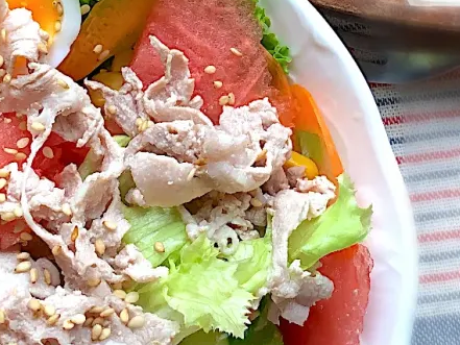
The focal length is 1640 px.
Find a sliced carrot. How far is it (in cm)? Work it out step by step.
Position in the image: (314, 133)
Opposite edges: (291, 83), (334, 179)
Span in the image = √((334 - 291)² + (179 - 83)²) = 105 px
Physical span ≈ 2.4 cm
Depth = focal length · physical span / span in the image = 1640 · 2.4 / 105 = 37.5 cm
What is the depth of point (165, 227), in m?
0.357
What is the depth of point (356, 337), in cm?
36.4
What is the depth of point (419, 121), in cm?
42.2
